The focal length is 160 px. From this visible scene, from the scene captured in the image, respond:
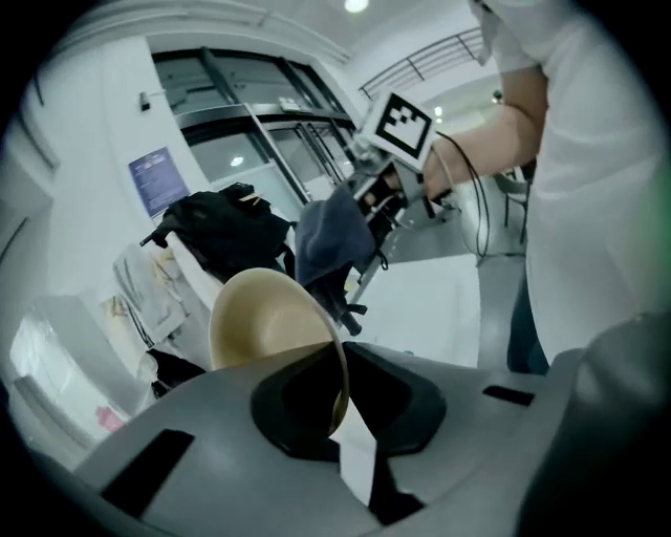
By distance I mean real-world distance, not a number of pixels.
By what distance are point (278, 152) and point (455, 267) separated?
196.7cm

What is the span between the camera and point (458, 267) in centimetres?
50.6

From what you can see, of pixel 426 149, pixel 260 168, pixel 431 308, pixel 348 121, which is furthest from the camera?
pixel 348 121

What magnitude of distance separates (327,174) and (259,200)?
5.556 ft

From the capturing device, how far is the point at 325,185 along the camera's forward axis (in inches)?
80.24

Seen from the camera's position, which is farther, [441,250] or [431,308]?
[441,250]

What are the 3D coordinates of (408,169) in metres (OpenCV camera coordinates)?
(0.074, -0.103, 0.144)

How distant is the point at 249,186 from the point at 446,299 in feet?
3.58

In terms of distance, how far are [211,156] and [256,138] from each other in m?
0.61

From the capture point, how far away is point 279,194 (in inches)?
62.44

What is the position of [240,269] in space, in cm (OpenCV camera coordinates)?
(-41.5, 1.2, 60.9)

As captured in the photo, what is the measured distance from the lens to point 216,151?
1.17 metres

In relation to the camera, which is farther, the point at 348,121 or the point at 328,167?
the point at 348,121

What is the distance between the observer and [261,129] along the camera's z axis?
1.36m

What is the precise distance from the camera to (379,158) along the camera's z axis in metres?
0.15

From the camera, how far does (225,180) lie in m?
1.19

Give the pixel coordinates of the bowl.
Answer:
[262,321]

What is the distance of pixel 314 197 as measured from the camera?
185.1 cm
